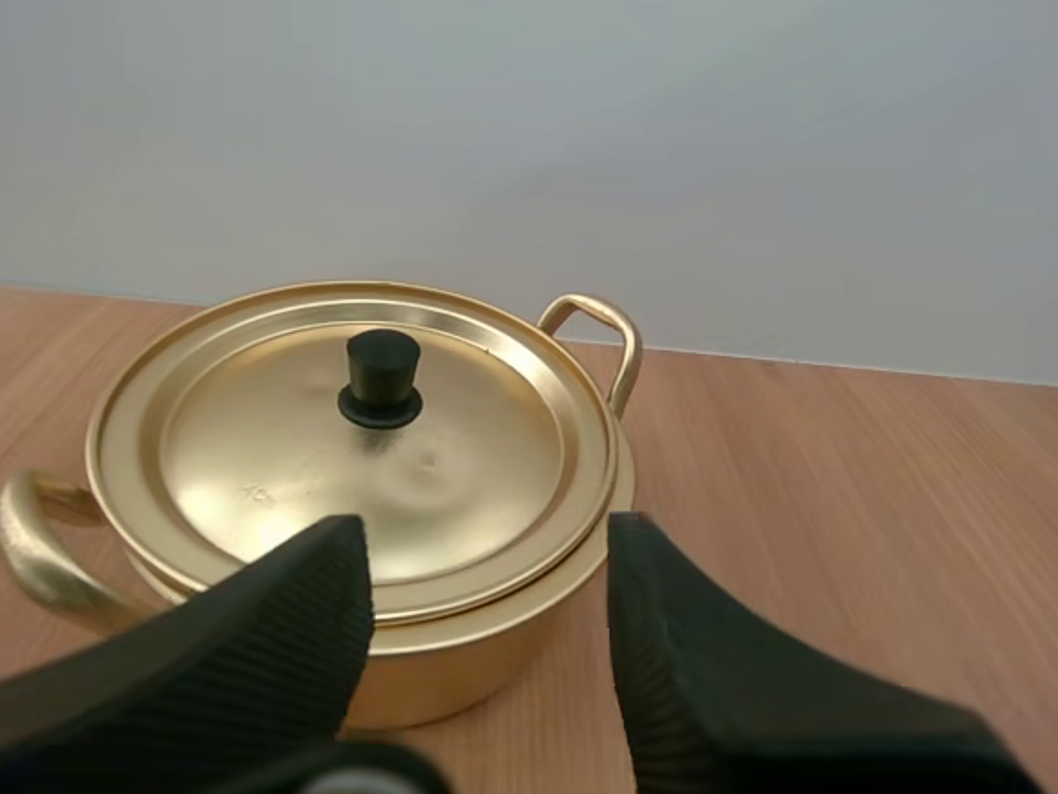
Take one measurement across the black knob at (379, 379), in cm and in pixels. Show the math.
Real size: about 3.1 cm
Edges: (379, 329), (379, 428)
Apparent size = 428 - 329 = 99 px
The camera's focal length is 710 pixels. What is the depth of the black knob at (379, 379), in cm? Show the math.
Distance = focal length * real size / apparent size = 710 * 3.1 / 99 = 22.2 cm
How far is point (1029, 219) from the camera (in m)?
0.425
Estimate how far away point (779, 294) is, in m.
0.443
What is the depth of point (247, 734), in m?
0.080
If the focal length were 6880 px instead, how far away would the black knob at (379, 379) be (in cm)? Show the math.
Distance = focal length * real size / apparent size = 6880 * 3.1 / 99 = 215.4 cm
